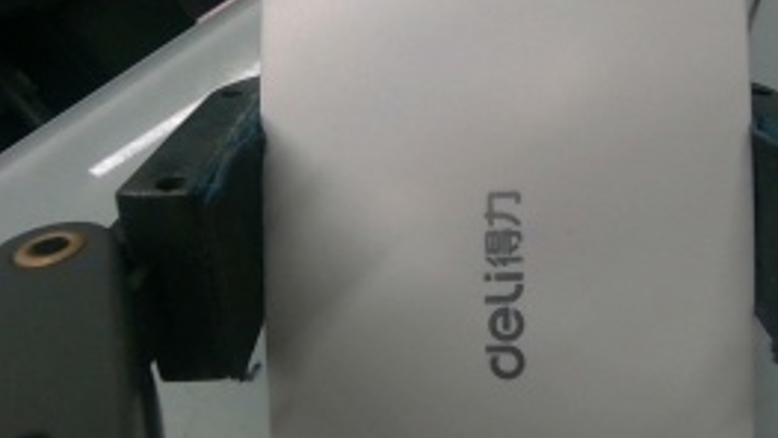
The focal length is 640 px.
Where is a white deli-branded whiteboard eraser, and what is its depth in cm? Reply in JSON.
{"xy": [504, 75], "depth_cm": 9.3}
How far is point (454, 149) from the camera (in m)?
0.092
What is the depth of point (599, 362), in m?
0.091
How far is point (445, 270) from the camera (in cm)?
9.2
